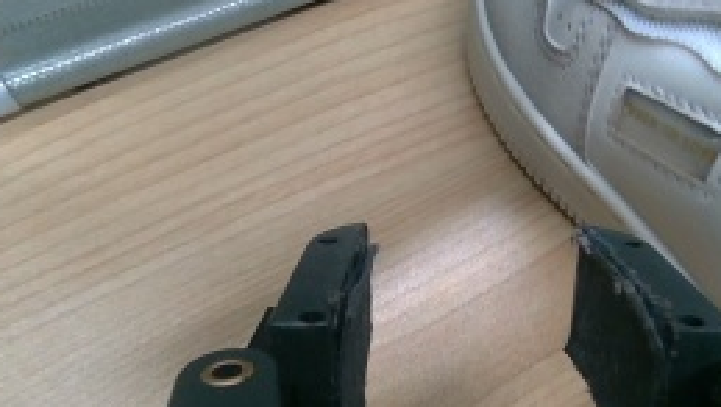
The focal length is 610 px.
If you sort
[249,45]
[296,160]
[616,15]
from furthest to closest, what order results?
[249,45], [296,160], [616,15]

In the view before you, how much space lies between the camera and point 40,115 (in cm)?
16.5

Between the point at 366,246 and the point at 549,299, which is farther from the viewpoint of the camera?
the point at 549,299

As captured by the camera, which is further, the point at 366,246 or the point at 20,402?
the point at 20,402

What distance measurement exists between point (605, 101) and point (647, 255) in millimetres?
51

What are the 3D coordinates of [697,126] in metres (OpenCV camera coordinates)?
(0.066, -0.015, 0.113)

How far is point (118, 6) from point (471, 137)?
0.108 m

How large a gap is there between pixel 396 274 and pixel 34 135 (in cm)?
9.9

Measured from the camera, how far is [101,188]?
154 mm

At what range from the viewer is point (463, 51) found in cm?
17.6

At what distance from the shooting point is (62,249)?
0.477 feet

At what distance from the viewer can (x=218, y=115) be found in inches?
6.47

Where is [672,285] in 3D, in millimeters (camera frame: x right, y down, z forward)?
(42, 11, 78)

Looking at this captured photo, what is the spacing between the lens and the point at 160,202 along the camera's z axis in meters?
0.152

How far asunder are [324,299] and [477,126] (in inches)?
3.78

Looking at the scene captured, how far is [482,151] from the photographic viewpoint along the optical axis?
6.20 inches

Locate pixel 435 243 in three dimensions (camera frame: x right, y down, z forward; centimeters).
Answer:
(1.8, 1.0, 14.4)

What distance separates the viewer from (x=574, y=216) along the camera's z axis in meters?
0.144

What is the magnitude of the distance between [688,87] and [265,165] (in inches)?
3.87

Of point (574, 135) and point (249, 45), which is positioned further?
point (249, 45)

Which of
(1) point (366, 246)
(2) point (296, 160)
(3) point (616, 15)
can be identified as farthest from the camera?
(2) point (296, 160)

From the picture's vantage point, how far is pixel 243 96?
0.551 ft

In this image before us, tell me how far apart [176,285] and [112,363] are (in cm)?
2.1
